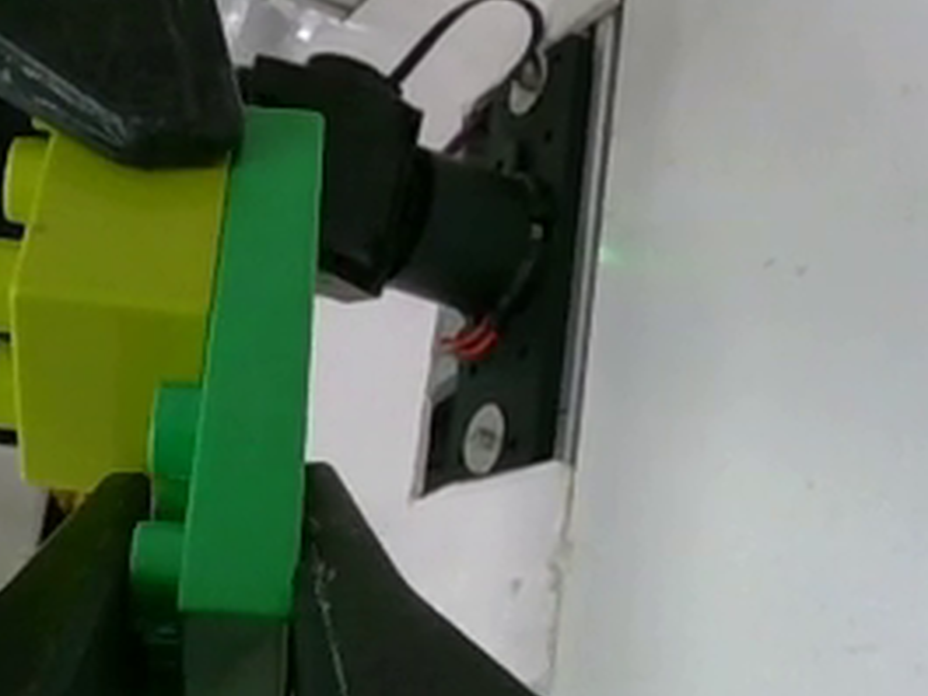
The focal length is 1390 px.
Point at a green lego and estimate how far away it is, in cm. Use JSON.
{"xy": [215, 550], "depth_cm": 11.6}
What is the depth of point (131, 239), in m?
0.140
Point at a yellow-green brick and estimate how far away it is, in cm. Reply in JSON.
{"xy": [99, 302], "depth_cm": 13.5}
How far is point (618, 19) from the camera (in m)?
0.606
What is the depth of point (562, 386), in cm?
55.2
